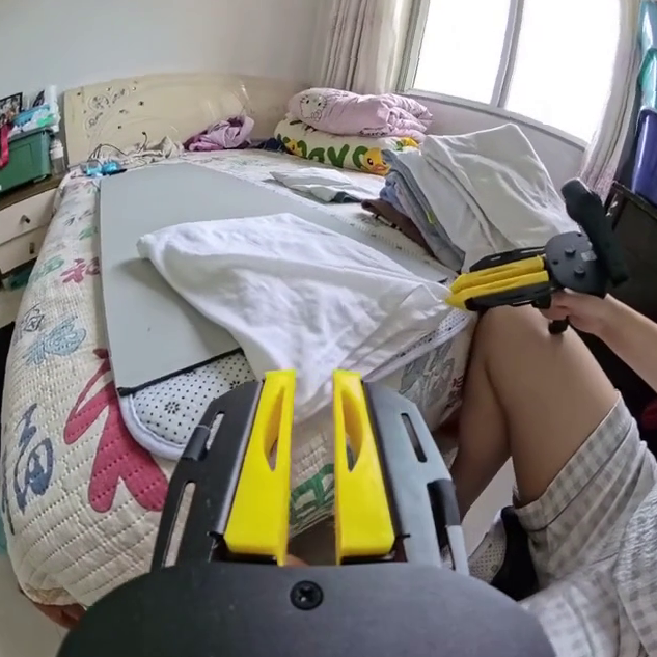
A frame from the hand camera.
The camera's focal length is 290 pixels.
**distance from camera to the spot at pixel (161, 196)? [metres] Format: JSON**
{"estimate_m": 0.760}

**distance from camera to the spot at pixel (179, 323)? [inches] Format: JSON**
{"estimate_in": 11.6}

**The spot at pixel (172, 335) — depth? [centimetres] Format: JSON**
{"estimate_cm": 27.9}

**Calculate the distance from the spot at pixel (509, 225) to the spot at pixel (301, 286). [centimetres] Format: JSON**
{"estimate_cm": 45.1}

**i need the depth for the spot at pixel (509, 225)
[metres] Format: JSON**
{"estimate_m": 0.503}

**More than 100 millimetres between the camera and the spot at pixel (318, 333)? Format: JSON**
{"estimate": true}

